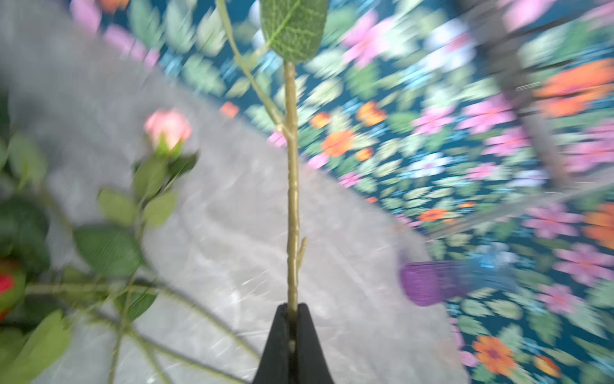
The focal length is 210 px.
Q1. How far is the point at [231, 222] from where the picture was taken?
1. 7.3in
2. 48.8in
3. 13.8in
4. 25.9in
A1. 3. 13.8in

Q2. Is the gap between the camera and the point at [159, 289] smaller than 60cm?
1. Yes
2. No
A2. 1. Yes

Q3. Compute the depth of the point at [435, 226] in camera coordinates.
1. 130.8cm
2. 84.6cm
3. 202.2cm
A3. 2. 84.6cm

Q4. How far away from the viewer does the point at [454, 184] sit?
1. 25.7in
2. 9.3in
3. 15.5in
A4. 1. 25.7in

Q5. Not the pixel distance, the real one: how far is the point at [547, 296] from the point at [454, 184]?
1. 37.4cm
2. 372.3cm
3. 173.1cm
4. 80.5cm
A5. 1. 37.4cm

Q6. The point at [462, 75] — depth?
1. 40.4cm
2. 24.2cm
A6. 1. 40.4cm

